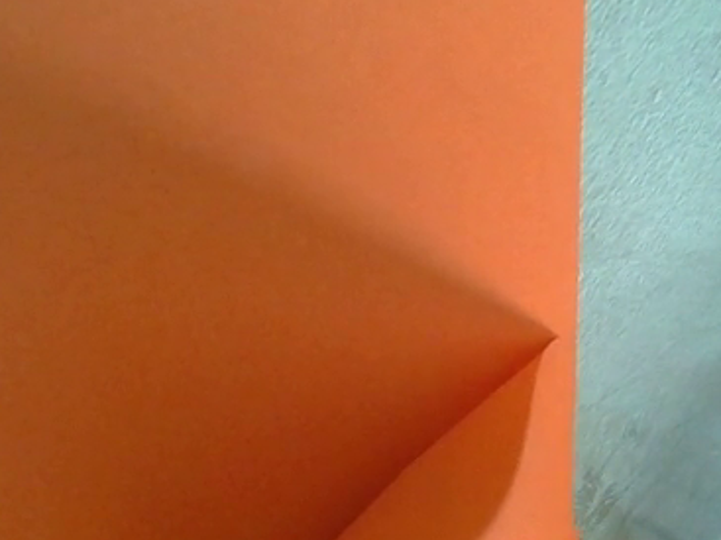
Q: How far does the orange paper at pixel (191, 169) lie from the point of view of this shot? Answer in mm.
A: 52mm.
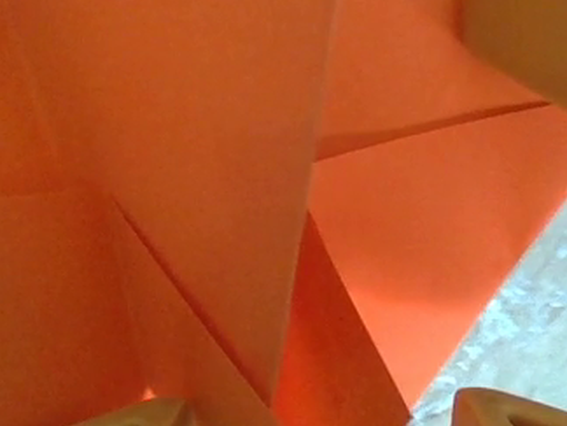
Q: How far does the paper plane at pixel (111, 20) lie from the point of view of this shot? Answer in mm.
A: 77mm.
